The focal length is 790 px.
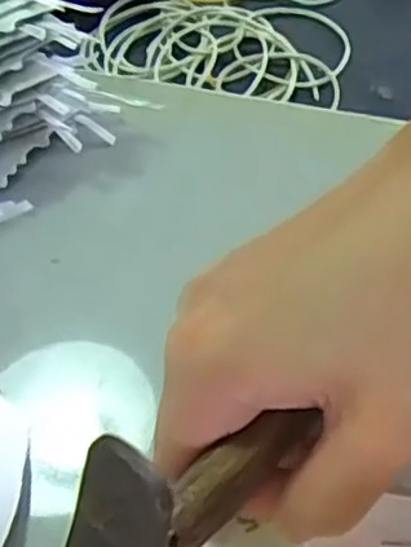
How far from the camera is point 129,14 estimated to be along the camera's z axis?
385mm

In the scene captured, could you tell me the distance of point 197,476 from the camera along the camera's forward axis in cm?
19.9

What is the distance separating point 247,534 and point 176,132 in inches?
6.19

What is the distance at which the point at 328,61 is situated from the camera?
0.36 metres

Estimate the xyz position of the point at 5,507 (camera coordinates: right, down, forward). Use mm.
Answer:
(-56, 66, 236)

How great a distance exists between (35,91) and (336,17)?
166mm

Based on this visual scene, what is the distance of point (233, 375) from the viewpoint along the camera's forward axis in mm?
190

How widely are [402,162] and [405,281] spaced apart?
3.1 cm

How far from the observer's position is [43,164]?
312mm

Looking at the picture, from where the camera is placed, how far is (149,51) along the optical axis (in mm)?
373

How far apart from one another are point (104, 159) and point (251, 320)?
0.473 feet

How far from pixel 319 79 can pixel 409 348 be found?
20.1 centimetres

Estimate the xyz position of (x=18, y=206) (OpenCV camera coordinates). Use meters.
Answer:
(-0.069, -0.025, 0.303)

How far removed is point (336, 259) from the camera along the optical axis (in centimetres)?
18.8

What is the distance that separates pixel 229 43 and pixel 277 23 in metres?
0.03

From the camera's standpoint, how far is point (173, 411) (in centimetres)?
20.2

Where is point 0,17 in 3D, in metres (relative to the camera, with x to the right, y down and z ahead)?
(-0.070, -0.089, 0.278)

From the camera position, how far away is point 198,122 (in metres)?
0.32
